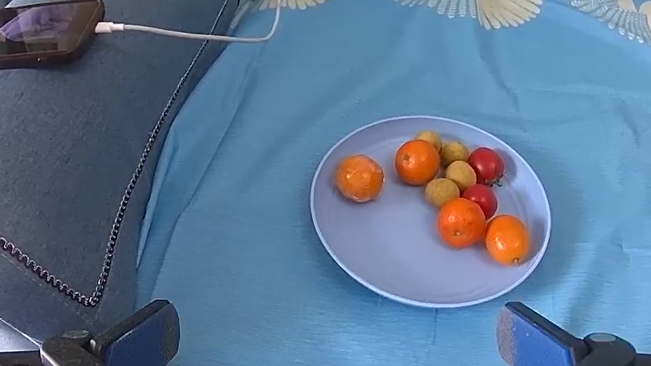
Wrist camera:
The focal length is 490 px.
**Jaw opening for the orange fruit located at [462, 221]? I need it in cm.**
3.8

**How far into the scene is the light blue plate, counting from the camera? I need it in cm.**
38.1

